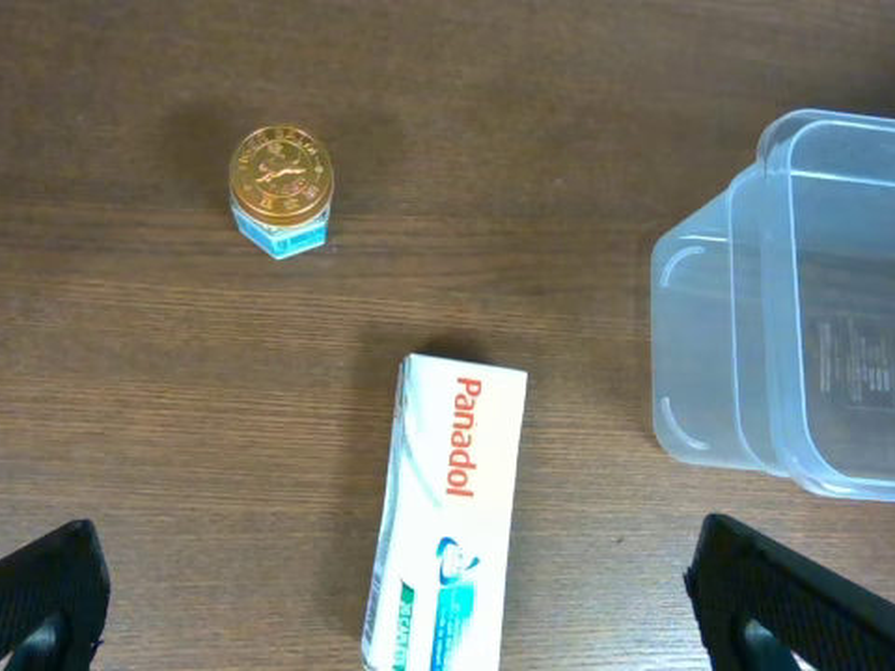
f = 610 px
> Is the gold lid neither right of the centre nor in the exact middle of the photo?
Yes.
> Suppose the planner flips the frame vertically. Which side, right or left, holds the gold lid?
Left.
